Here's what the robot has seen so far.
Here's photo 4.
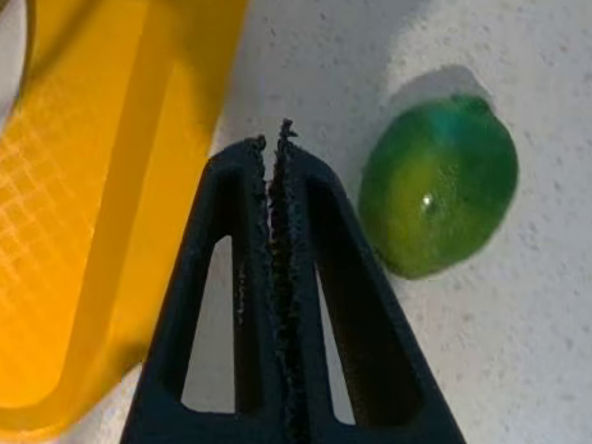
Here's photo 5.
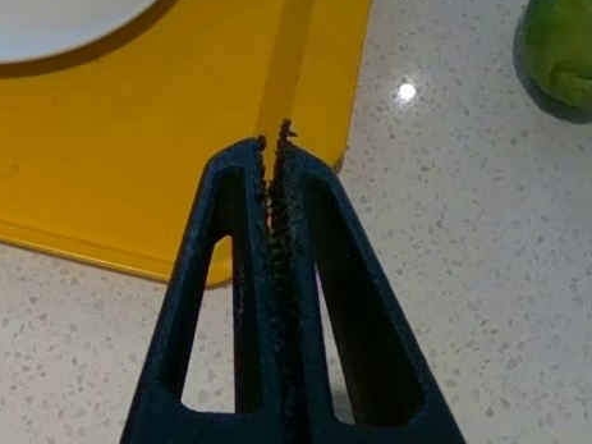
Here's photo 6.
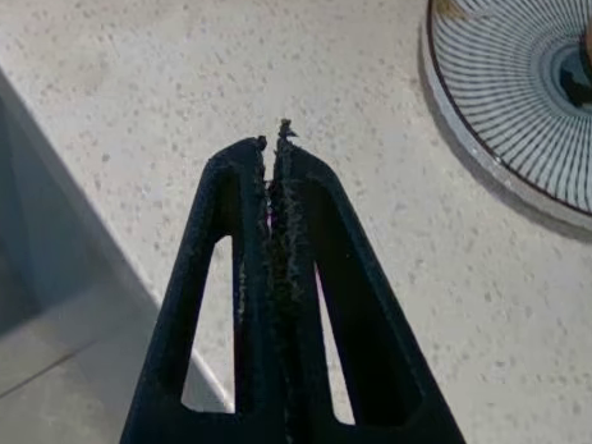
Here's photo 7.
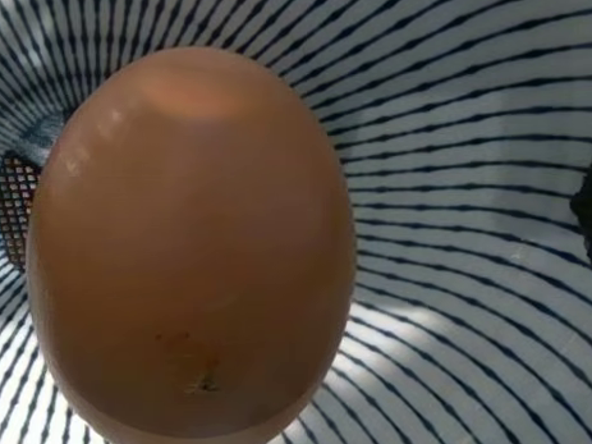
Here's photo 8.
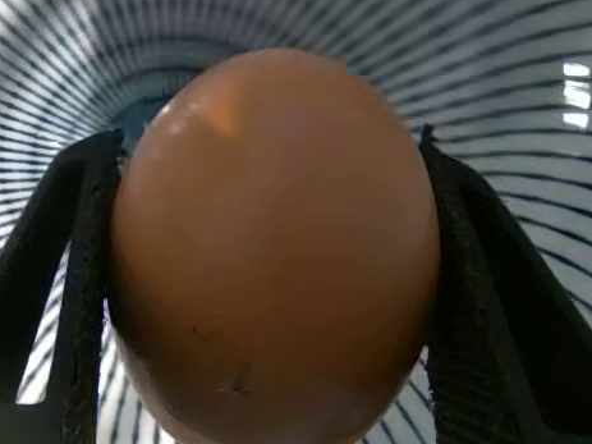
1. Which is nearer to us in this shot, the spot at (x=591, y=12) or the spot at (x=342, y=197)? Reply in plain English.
Pretty sure it's the spot at (x=342, y=197).
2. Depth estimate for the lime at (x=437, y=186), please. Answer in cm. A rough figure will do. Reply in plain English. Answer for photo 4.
35 centimetres from the camera.
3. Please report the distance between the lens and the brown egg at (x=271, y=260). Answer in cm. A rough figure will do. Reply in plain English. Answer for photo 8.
Depth: 10 centimetres.
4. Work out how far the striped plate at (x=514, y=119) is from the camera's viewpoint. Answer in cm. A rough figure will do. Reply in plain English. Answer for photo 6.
40 centimetres, roughly.
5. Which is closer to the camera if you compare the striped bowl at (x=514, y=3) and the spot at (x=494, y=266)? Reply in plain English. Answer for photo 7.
The striped bowl at (x=514, y=3) is closest.
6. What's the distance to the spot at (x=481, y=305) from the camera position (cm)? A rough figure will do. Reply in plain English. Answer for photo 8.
Estimated at 10 centimetres.
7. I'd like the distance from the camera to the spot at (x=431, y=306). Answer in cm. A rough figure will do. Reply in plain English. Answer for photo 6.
The spot at (x=431, y=306) sits about 36 centimetres away.
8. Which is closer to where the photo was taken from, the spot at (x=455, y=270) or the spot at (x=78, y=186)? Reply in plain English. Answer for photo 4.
I'd say the spot at (x=78, y=186).
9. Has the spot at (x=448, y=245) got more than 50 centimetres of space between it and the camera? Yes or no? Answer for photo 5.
no
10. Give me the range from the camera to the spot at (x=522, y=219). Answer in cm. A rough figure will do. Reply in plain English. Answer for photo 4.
Roughly 43 centimetres from the viewpoint.
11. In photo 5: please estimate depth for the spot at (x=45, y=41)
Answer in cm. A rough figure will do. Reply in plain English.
35 centimetres or so.
